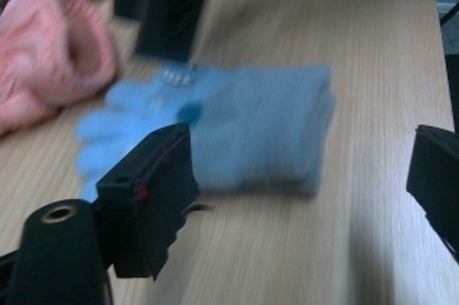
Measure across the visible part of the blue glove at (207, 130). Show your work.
True span: about 13.5 cm
Opposite edges: (76, 133), (329, 128)
Span in the image = sqrt((329 - 76)^2 + (133 - 128)^2) = 253 px
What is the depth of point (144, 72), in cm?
20.8
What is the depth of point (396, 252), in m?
0.128
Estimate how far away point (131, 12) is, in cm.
16.5
